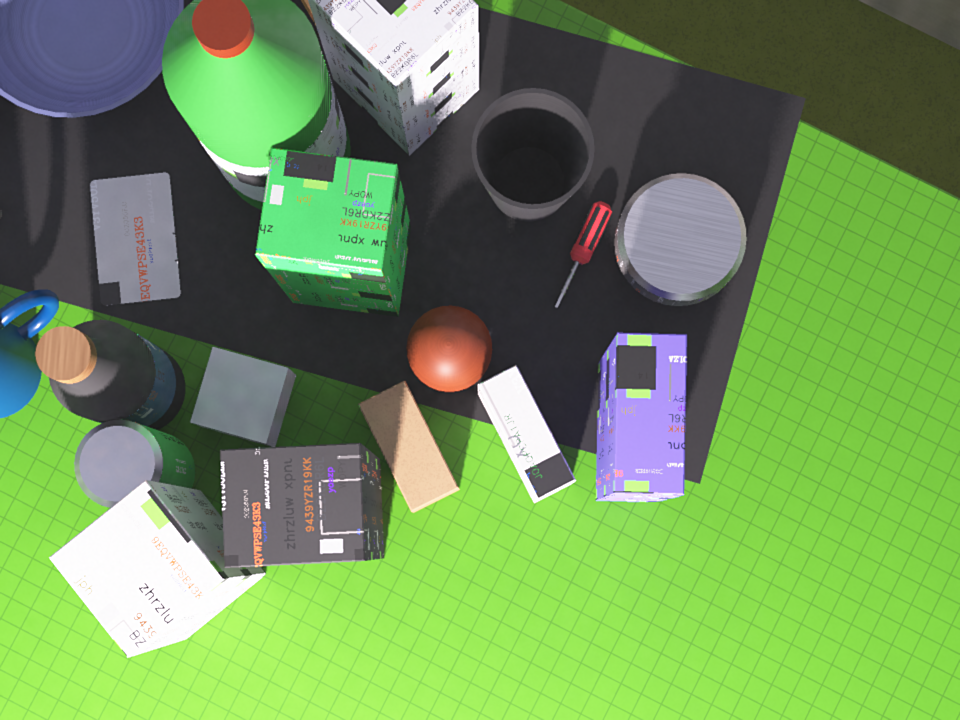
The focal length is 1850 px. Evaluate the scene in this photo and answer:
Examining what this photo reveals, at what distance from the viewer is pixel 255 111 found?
1001 millimetres

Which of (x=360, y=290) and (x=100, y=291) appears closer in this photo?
(x=360, y=290)

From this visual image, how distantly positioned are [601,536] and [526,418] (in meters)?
0.119

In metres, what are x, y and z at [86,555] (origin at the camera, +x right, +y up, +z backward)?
(-0.219, -0.109, -1.025)

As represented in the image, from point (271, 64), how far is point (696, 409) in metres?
0.407

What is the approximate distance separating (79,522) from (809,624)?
0.489 metres

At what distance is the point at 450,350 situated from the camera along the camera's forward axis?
1.184 m

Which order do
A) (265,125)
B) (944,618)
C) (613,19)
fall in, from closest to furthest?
(265,125), (944,618), (613,19)

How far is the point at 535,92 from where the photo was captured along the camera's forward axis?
1.147 m

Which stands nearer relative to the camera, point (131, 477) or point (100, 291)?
point (131, 477)

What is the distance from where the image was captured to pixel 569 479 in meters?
1.154

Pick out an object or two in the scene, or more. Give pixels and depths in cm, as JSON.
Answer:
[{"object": "card", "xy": [135, 239], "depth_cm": 124.7}, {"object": "box", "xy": [154, 566], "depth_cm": 102.4}]

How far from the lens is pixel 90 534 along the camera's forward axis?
102.6cm

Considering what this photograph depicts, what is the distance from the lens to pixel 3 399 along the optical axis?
118.2 cm

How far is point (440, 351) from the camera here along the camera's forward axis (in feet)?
3.885

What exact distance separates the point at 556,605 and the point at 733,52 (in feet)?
2.829

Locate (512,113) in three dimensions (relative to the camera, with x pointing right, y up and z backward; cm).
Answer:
(2.1, 15.7, -117.6)

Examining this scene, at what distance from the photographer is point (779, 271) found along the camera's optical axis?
1.245 m
